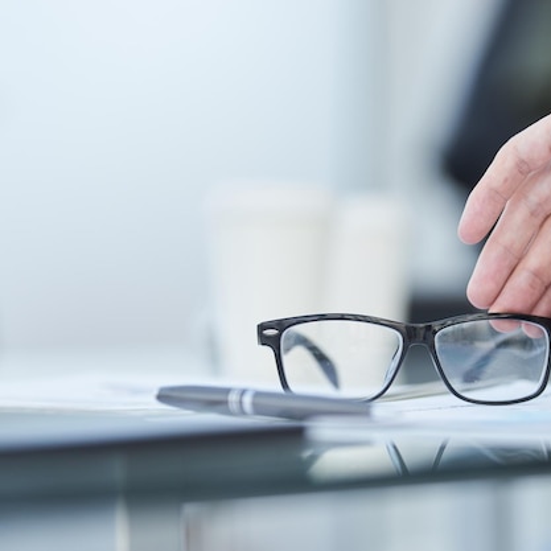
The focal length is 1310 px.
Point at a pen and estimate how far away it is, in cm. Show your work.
Location: (257, 403)
Opposite edges: (156, 395), (367, 411)
Size in pixels = sqrt((367 - 156)^2 + (411 - 395)^2) = 212 px
Actual size: about 8.6 cm
Distance from the camera = focal length * actual size / size in pixels = 1310 * 8.6 / 212 = 53.1 cm
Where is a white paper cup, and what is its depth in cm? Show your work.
Location: (263, 266)
Opposite edges: (237, 377), (282, 186)
Size in pixels = sqrt((282 - 237)^2 + (377 - 186)^2) = 196 px
Actual size: about 11.6 cm
Distance from the camera = focal length * actual size / size in pixels = 1310 * 11.6 / 196 = 77.5 cm
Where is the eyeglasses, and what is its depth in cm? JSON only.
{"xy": [385, 348], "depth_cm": 64.1}
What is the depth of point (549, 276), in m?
0.661
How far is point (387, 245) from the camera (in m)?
0.867
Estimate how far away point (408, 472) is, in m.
0.467
